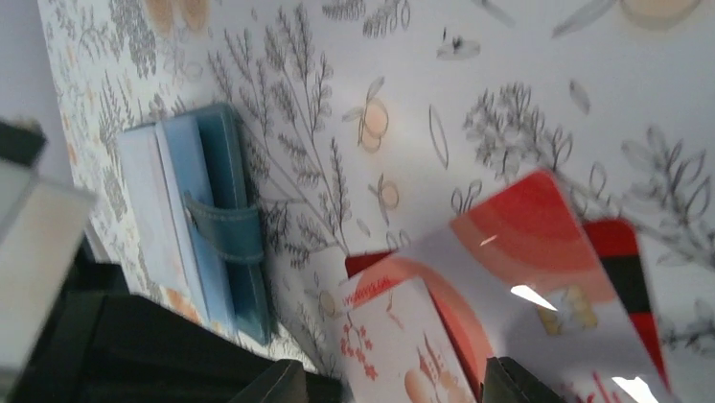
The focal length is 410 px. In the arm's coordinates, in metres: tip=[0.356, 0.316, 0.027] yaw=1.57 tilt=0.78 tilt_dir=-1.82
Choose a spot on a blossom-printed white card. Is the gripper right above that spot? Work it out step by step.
Blossom-printed white card: pixel (400, 367)
Spot straight below the gripper: (443, 353)
Error right in the picture ≈ -0.016 m
Error up in the picture ≈ -0.011 m
Picture right, in the arm's axes = (cos(yaw), sin(yaw)) = (cos(1.57), sin(1.57)) = (0.001, 1.000)
Picture up, in the arm's axes = (-sin(yaw), cos(yaw)) = (-1.000, 0.001)
Move = error right · picture right + error up · picture up = -0.016 · (0.001, 1.000) + (-0.011) · (-1.000, 0.001) = (0.011, -0.016) m
Goal = tip + move = (0.356, 0.316) + (0.011, -0.016) = (0.367, 0.300) m
Length of the move = √(0.011² + (-0.016)²) = 0.019 m
Lined up (within 0.02 m)? 0.019 < 0.02, so yes
